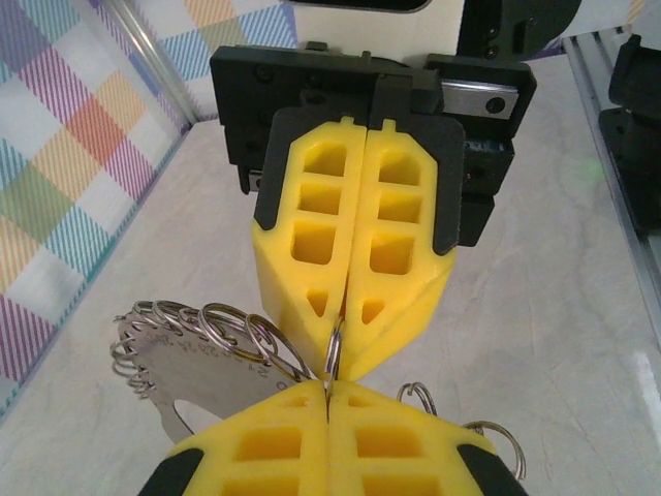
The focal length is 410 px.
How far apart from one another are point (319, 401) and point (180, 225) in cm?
62.2

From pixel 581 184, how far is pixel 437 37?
41.4 cm

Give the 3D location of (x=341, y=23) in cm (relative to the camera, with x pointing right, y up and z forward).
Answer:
(0.5, 7.3, 13.0)

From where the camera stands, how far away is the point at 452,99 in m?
0.13

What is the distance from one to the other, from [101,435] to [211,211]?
0.34 m

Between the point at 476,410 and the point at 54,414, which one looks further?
the point at 54,414

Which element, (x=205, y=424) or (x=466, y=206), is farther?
(x=205, y=424)

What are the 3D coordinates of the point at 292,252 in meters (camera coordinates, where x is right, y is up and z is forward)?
(-0.008, -0.001, 0.101)

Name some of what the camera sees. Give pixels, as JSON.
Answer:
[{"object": "pale grey metal keyring", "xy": [177, 357]}]

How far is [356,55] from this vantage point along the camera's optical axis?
5.41 inches

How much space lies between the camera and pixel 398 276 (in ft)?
0.31

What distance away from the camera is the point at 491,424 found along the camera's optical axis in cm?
31.0

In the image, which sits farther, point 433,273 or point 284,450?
point 433,273

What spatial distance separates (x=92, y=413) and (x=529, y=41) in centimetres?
54.8

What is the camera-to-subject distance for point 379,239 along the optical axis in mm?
100

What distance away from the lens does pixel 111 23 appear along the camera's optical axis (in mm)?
736

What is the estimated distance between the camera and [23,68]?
590 millimetres

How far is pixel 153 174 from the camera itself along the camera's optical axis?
0.81 metres
